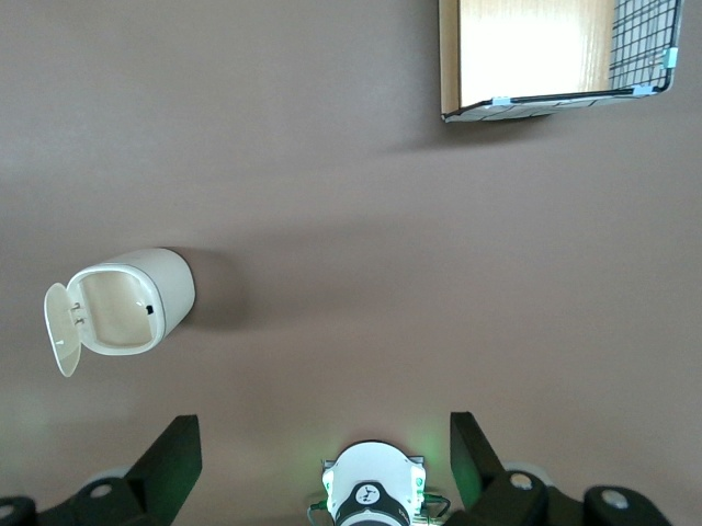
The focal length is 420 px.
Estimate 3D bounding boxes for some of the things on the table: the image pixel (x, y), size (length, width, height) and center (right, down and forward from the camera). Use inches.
1. white plastic trash bin: [127, 304], [5.2, 4.9, 7.7], [-12.5, 2.1, 24.1] in

